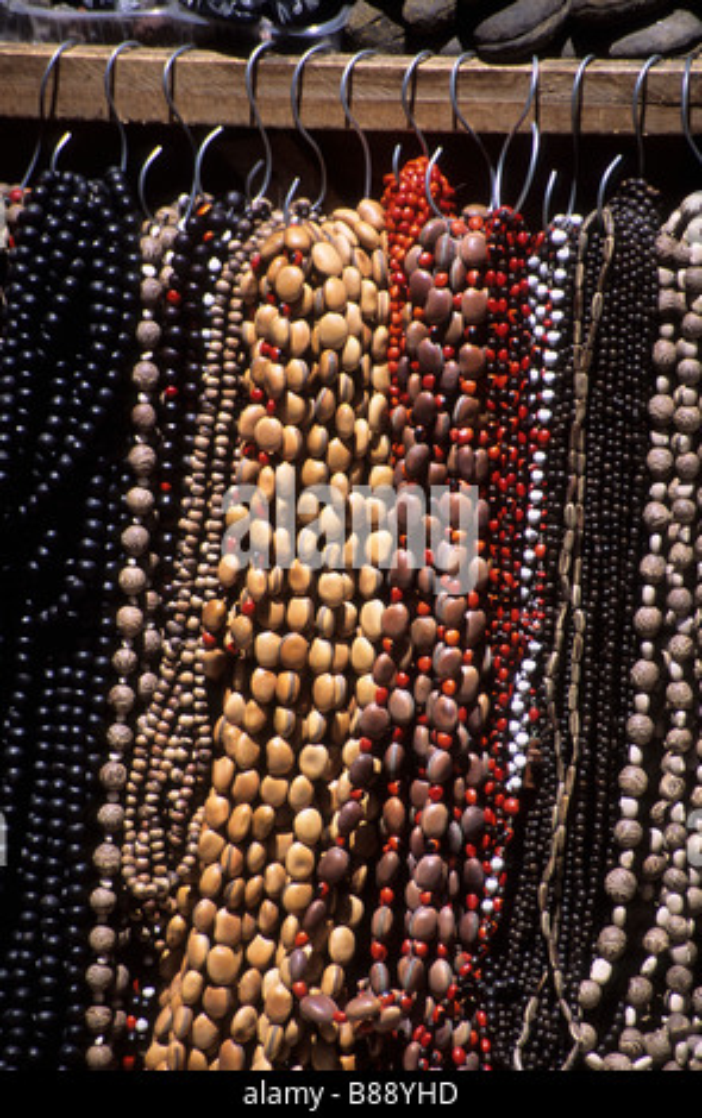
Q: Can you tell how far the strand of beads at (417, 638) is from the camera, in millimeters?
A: 859 millimeters.
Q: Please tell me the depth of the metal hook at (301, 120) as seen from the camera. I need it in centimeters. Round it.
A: 90 centimeters.
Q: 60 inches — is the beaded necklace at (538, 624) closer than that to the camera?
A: Yes.
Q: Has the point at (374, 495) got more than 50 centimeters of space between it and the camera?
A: Yes.
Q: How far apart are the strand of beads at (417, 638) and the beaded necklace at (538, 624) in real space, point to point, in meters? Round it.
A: 0.06 meters.
